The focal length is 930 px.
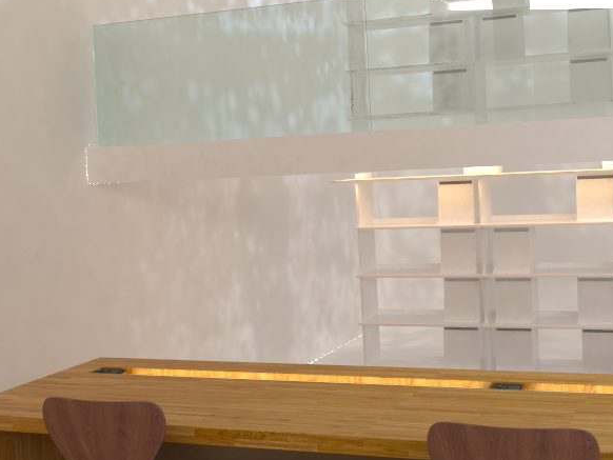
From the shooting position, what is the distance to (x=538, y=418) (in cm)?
245

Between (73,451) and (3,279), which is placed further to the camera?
(3,279)

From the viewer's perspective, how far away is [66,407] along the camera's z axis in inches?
103

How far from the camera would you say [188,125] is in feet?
18.6

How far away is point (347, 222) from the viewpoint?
983 cm

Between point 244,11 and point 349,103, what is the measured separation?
86 cm

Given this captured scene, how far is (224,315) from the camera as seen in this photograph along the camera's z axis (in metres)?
7.42

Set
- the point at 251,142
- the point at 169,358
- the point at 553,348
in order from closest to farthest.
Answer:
the point at 251,142
the point at 169,358
the point at 553,348

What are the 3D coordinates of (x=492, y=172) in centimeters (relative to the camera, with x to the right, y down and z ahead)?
(122, -38, 608)

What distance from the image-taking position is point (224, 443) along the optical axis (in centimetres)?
256

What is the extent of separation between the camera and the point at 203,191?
23.4 ft

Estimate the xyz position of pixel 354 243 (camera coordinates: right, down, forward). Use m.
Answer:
(0.52, 0.14, 10.02)

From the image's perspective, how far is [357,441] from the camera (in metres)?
2.40

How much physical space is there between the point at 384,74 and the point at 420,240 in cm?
562

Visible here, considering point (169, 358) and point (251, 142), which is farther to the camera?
point (169, 358)

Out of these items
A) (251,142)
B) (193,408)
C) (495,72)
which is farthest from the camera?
(251,142)

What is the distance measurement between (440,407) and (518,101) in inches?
104

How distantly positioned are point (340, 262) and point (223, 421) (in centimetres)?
706

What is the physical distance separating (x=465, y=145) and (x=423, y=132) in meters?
0.24

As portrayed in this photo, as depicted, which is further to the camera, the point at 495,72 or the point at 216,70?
the point at 216,70

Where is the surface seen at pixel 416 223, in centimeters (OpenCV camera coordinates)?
(77, -4, 647)

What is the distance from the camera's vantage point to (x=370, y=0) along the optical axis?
5128mm

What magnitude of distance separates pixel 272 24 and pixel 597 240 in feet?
18.6
